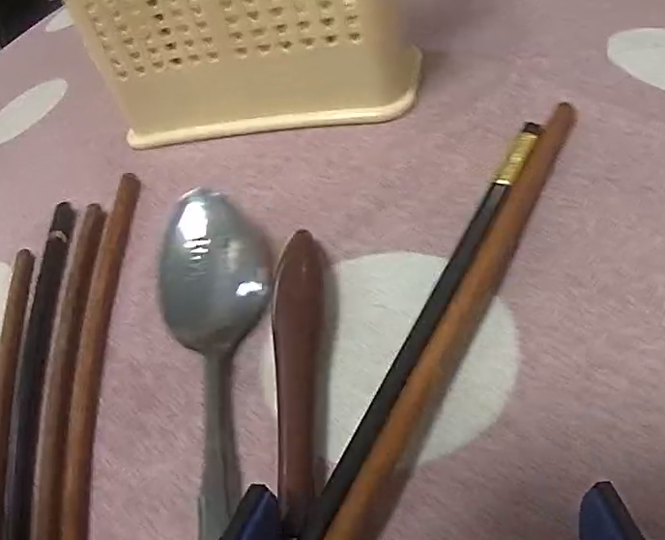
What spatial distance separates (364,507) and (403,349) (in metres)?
0.044

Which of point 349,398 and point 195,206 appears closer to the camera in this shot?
point 349,398

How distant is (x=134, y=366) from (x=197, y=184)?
0.275 feet

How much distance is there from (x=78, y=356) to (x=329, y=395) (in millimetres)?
88

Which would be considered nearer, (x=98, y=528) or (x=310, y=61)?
(x=98, y=528)

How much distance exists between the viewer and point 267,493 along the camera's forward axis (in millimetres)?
108

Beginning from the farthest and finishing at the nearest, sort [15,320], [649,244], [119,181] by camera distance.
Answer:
[119,181]
[15,320]
[649,244]

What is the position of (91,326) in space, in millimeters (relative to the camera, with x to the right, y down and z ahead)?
(-81, 17, 187)

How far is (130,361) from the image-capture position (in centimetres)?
17.7

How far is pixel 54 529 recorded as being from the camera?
0.466 feet

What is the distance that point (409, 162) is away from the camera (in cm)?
21.0

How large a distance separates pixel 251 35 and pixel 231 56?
0.014 metres

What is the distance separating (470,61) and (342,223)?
113 mm

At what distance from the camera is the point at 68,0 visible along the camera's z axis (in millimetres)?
208

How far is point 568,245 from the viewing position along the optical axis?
0.551 feet

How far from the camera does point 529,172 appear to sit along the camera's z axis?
0.612ft

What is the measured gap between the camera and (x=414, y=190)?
199 millimetres

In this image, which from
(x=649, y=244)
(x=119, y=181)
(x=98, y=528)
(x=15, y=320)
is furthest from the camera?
(x=119, y=181)

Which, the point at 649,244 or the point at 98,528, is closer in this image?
the point at 98,528

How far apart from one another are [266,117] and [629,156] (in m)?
0.144

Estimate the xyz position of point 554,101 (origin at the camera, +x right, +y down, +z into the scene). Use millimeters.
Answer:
(86, -69, 219)

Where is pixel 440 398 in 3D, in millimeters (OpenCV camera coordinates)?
(27, 32, 144)

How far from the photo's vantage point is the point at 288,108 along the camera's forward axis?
23.9 centimetres
